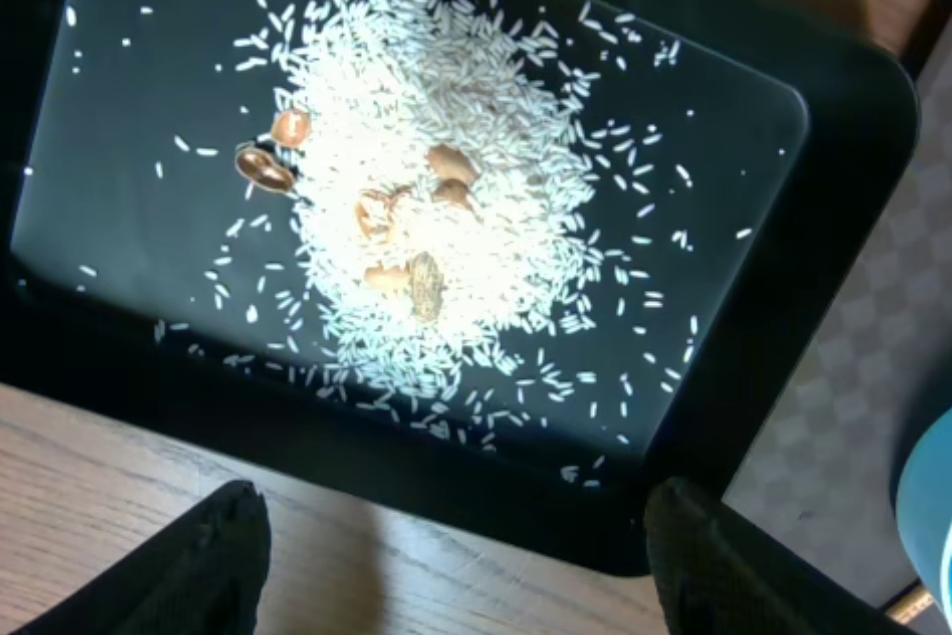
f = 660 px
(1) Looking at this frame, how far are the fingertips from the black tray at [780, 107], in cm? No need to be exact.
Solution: 20cm.
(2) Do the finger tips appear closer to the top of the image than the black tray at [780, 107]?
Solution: No.
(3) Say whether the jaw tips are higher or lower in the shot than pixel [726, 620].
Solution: Higher.
